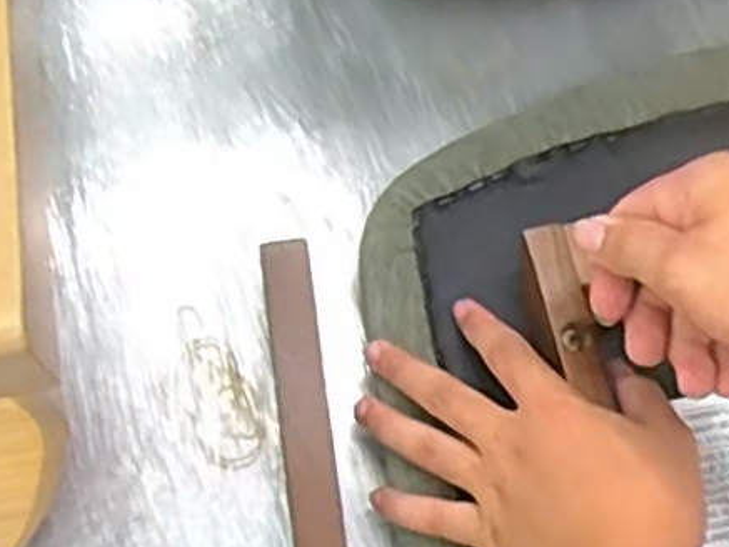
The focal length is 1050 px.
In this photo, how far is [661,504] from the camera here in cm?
47.4

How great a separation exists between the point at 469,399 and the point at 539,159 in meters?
0.147

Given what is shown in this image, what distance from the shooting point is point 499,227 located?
23.82 inches

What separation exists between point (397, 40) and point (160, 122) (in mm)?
162

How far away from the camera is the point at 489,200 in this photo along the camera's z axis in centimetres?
60.7

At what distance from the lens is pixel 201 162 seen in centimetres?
65.9

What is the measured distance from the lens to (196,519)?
0.593 m

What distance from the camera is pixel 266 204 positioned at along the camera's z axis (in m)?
0.656

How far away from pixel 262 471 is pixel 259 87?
248 millimetres

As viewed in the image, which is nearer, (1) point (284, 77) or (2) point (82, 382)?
(2) point (82, 382)

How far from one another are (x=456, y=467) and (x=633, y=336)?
0.110 meters

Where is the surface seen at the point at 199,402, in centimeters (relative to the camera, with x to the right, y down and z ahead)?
(-9.7, 7.6, 61.1)

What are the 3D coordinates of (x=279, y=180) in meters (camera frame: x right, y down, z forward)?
(-0.054, -0.059, 0.662)

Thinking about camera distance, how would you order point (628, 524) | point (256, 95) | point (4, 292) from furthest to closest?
point (256, 95) > point (628, 524) > point (4, 292)

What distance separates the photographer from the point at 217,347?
62.1 cm

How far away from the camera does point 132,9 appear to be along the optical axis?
69.2cm

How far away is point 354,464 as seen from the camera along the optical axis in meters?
0.605

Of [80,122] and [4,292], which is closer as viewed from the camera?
[4,292]

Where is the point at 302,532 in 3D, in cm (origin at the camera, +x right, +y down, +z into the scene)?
(-3.2, 13.4, 53.9)

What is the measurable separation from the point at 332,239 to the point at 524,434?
19.0 centimetres

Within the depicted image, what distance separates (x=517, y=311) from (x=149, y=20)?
30.9cm

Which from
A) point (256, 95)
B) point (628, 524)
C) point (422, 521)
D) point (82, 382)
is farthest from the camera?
point (256, 95)

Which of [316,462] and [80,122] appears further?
[80,122]
